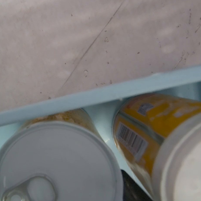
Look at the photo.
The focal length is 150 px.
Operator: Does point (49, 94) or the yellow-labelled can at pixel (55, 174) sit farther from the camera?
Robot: Point (49, 94)
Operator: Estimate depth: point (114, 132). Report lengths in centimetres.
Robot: 14.3 cm
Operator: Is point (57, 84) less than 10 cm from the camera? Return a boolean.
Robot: False
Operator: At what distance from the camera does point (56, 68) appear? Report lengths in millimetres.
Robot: 132 mm
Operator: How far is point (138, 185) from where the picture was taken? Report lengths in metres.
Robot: 0.091 m
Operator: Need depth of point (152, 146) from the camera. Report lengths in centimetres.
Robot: 9.1 cm
